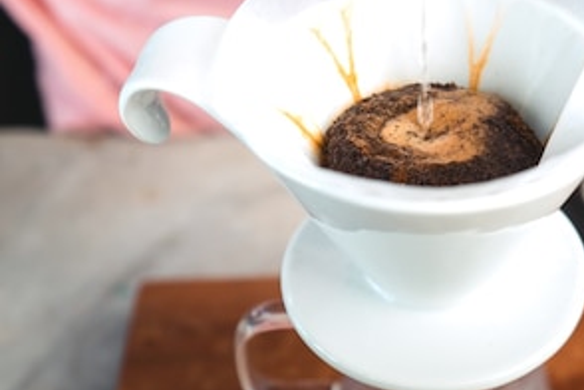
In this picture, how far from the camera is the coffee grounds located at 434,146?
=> around 68.3 centimetres
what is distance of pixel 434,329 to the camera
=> around 70.9 centimetres
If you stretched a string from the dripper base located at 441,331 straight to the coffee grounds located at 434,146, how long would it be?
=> around 6.2 centimetres
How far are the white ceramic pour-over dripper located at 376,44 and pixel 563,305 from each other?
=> around 10.1 centimetres
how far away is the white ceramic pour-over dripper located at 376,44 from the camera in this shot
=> around 70.4 centimetres
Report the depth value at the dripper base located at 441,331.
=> around 70.8 centimetres
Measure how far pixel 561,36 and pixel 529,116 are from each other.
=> around 2.9 centimetres
